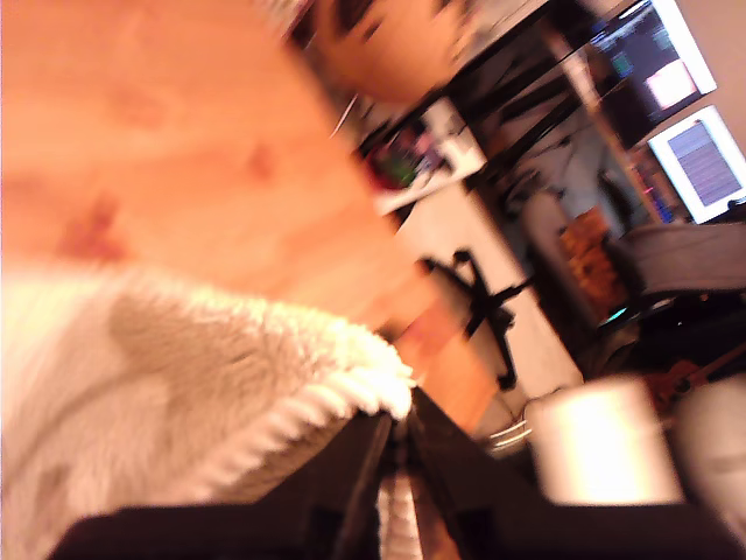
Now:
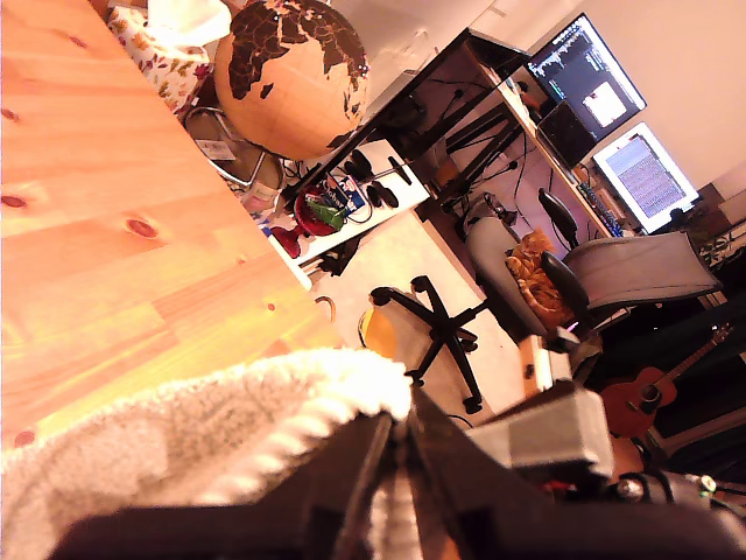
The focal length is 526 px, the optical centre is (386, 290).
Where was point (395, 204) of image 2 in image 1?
[454, 170]
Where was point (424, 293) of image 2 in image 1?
[466, 267]
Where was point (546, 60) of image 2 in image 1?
[611, 34]
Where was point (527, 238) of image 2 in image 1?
[582, 217]
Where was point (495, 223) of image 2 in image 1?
[547, 200]
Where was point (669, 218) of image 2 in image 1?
[725, 209]
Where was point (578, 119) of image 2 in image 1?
[639, 99]
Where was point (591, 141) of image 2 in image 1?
[650, 123]
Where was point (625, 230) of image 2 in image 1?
[676, 218]
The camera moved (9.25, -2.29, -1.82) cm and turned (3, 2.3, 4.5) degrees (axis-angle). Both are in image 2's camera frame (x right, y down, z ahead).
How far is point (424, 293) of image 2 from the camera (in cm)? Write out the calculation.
Same point in image 1: (466, 267)
Lens distortion: small
Corrected for the turn = (466, 267) rotated by (-3, -2.3, -4.5) degrees = (443, 289)
Parallax in x = 443 - 424 = 19 px
Pixels from centre = 443 - 386 = 57 px
Depth = (focal length · move right - pixels from centre · move ahead) / parallax = (526 · 9.25 - 57 · (-1.82)) / 19 = (4865.5 - (-103.74)) / 19 = 4969.24 / 19 = 261.5 cm
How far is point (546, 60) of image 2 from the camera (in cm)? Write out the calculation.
Same point in image 1: (611, 34)
Lens distortion: small
Corrected for the turn = (611, 34) rotated by (-3, -2.3, -4.5) degrees = (563, 56)
Parallax in x = 563 - 546 = 17 px
Pixels from centre = 563 - 386 = 177 px
Depth = (focal length · move right - pixels from centre · move ahead) / parallax = (526 · 9.25 - 177 · (-1.82)) / 17 = (4865.5 - (-322.14)) / 17 = 5187.64 / 17 = 305.2 cm
